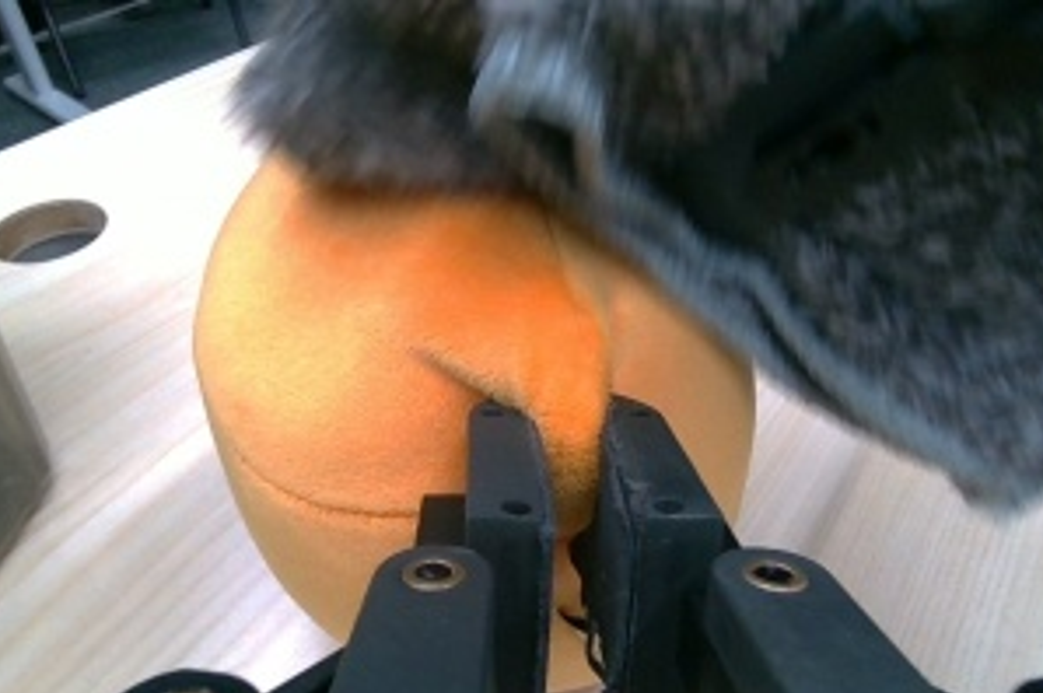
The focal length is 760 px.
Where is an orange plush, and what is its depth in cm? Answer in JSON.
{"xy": [397, 306], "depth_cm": 9.8}
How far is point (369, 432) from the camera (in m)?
0.102
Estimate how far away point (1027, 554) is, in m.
0.222
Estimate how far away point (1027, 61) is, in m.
0.085
